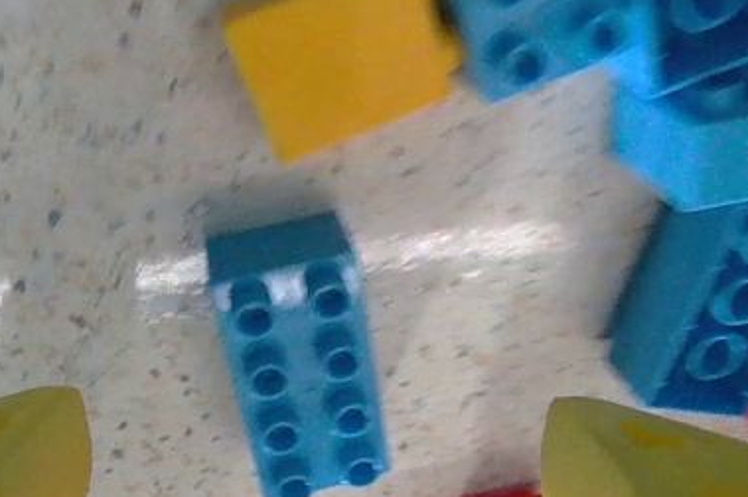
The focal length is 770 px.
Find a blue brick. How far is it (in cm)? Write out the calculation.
Location: (295, 352)
Opposite edges: (269, 223), (335, 486)
Apparent size = sqrt((335 - 269)**2 + (486 - 223)**2) = 271 px
True size ~ 6.4 cm
Depth = focal length * true size / apparent size = 770 * 6.4 / 271 = 18.2 cm
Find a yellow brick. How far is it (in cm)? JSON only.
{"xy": [344, 52], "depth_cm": 14.7}
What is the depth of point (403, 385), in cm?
20.0
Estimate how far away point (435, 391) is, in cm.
20.2
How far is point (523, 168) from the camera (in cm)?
18.1
